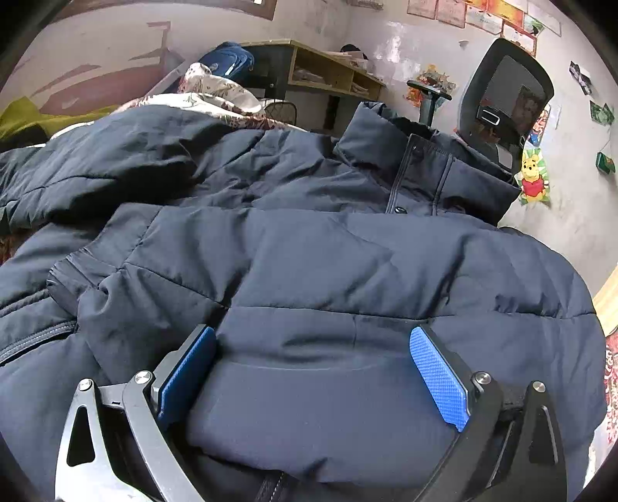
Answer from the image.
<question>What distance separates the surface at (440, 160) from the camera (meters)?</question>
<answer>Maybe 0.225 meters.</answer>
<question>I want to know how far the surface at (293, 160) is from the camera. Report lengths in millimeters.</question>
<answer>It's roughly 245 millimeters from the lens.</answer>
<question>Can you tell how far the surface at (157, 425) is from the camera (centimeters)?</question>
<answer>Looks like 4.1 centimeters.</answer>
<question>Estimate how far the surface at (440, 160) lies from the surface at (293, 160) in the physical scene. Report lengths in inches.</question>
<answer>6.7 inches or so.</answer>
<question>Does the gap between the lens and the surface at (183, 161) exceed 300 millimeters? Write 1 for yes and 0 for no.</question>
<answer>0</answer>
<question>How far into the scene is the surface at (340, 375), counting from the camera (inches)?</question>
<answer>Somewhere near 3.7 inches.</answer>
